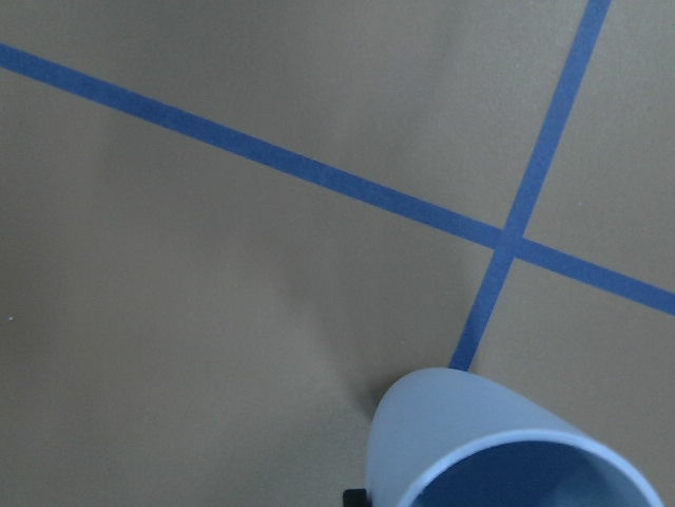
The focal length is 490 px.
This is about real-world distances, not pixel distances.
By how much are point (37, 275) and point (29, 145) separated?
0.194 feet

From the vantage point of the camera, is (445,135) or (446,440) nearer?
(446,440)

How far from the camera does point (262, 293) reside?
9.05 inches

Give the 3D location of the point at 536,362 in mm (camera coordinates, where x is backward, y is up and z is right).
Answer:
(-237, -51, 96)

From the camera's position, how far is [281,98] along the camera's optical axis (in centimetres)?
22.0

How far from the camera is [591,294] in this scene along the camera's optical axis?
23.3 cm

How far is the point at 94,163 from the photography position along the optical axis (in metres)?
0.222

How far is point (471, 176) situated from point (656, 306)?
110mm

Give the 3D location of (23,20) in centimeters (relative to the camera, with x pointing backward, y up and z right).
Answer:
(-21.4, 10.4, -13.8)

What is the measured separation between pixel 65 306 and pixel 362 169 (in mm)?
152

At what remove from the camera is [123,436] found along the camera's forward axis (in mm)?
236

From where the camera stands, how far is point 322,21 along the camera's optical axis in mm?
217

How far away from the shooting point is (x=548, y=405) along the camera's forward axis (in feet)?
0.788

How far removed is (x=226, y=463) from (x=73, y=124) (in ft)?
0.569

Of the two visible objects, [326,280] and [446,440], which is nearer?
[446,440]

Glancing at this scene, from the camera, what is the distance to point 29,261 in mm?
226

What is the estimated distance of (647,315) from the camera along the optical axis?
235 millimetres

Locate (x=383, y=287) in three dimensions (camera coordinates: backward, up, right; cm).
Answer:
(-23.1, -1.5, 2.1)

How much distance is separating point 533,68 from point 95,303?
22.8 centimetres

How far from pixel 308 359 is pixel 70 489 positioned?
134 mm

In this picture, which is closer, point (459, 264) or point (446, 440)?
point (446, 440)
